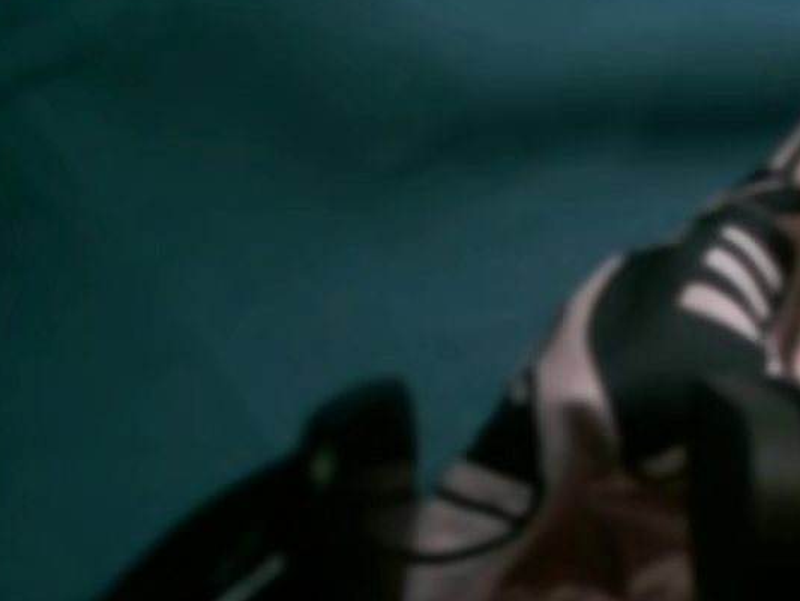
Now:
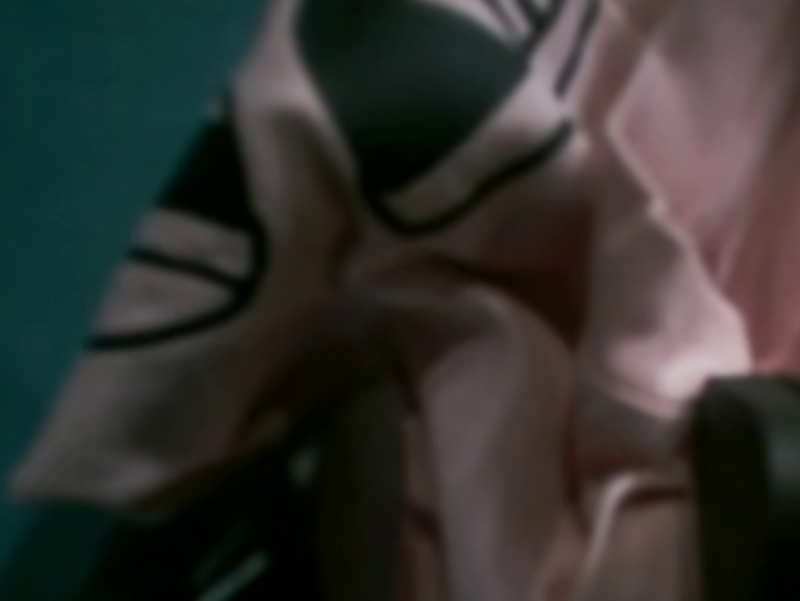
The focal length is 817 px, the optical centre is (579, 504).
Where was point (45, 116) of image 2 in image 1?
[367, 319]
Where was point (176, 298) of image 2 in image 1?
[470, 529]
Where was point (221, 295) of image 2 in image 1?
[503, 528]
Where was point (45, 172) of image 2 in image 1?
[359, 363]
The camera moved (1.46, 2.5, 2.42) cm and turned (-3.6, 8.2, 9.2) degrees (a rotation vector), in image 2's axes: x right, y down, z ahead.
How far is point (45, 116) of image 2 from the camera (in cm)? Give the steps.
Match in image 1: (367, 319)
Lens distortion: small
With the camera's turn undone = (367, 319) rotated by (3.6, -8.2, -9.2) degrees = (199, 302)
Parallax in y = 302 - 116 = 186 px
Pixels from centre = 302 - 504 = -202 px
Depth = (focal length * move down - pixels from centre * move ahead) / parallax = (817 * 2.5 - (-202) * 2.42) / 186 = (2042.5 - (-488.84)) / 186 = 2531.34 / 186 = 13.6 cm
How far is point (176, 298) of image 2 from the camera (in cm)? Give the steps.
Match in image 1: (470, 529)
Lens distortion: small
With the camera's turn undone = (470, 529) rotated by (3.6, -8.2, -9.2) degrees = (350, 505)
Parallax in y = 505 - 298 = 207 px
Pixels from centre = 505 - 504 = 1 px
Depth = (focal length * move down - pixels from centre * move ahead) / parallax = (817 * 2.5 - 1 * 2.42) / 207 = (2042.5 - 2.42) / 207 = 2040.08 / 207 = 9.9 cm
